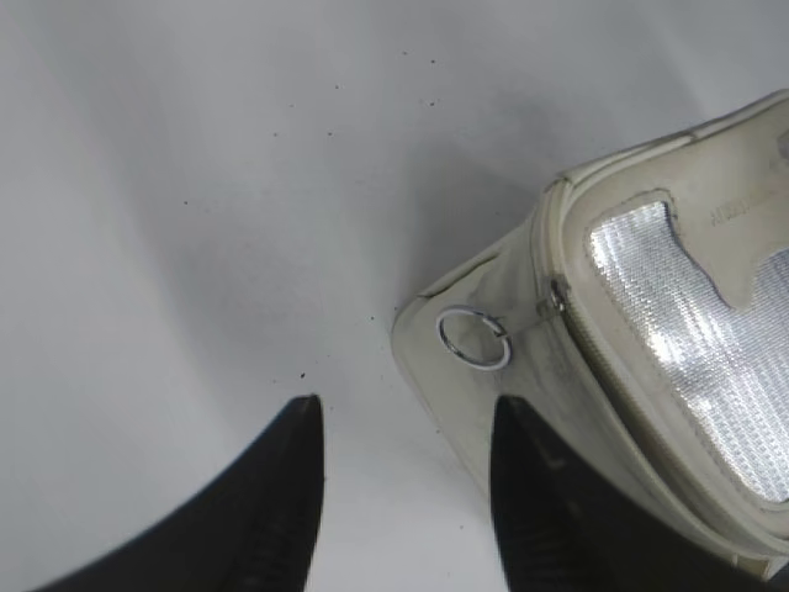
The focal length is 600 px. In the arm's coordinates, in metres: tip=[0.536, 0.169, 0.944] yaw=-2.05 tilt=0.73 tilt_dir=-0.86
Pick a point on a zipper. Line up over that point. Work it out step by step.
Zipper: pixel (580, 350)
Spot straight below the gripper: (280, 458)
Gap right in the image ≈ 0.069 m
Gap up in the image ≈ 0.032 m
Image right, in the arm's axes = (cos(yaw), sin(yaw)) = (cos(-2.05), sin(-2.05)) = (-0.461, -0.887)
Image up, in the arm's axes = (-sin(yaw), cos(yaw)) = (0.887, -0.461)
Move = gap right × image right + gap up × image up = 0.069 × (-0.461, -0.887) + 0.032 × (0.887, -0.461) = (-0.003, -0.076) m
Target = tip + move = (0.536, 0.169) + (-0.003, -0.076) = (0.533, 0.093) m
Distance to move = √((-0.003)² + (-0.076)²) = 0.076 m
Lined up already (within 0.02 m)? 0.076 ≥ 0.02, so no
